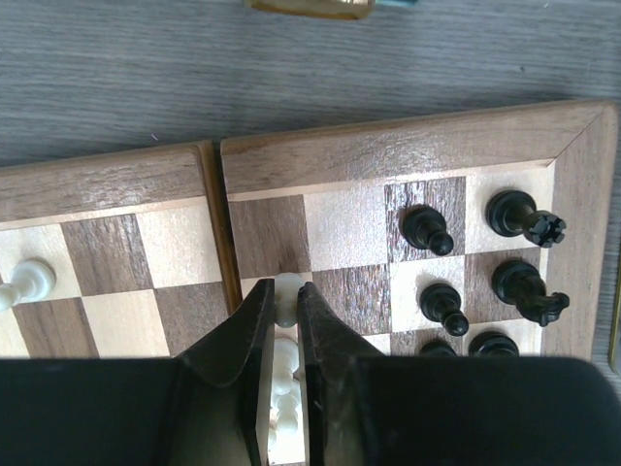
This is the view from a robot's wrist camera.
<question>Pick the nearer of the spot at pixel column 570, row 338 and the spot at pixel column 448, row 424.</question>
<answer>The spot at pixel column 448, row 424.</answer>
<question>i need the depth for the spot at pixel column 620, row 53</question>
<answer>17.0 cm.</answer>
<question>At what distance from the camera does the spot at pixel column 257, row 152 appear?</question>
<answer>15.0 cm.</answer>
